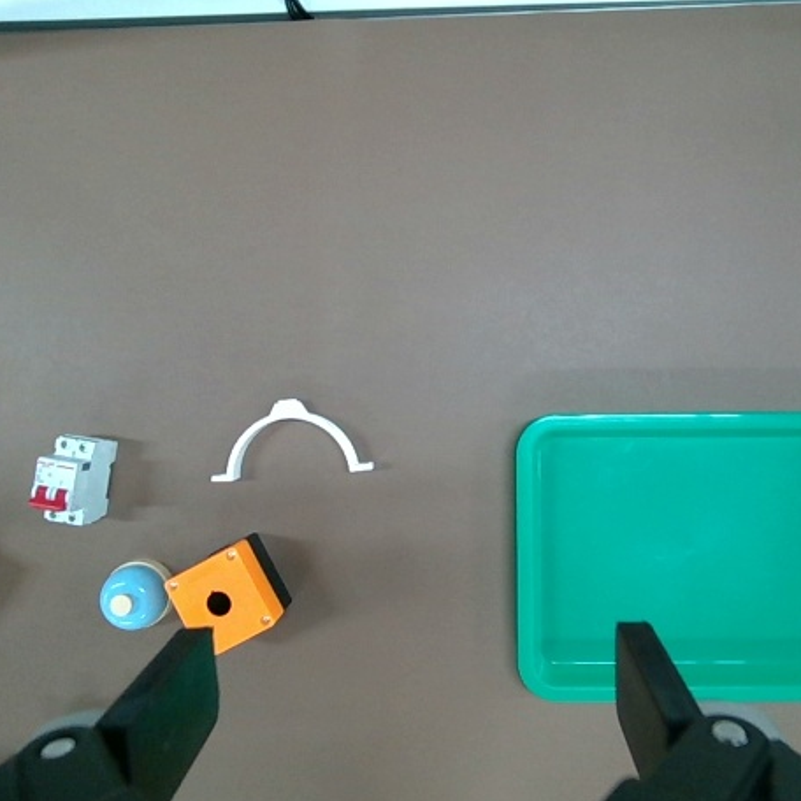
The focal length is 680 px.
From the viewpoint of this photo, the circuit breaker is 60 centimeters away.
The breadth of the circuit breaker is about 7 centimeters.
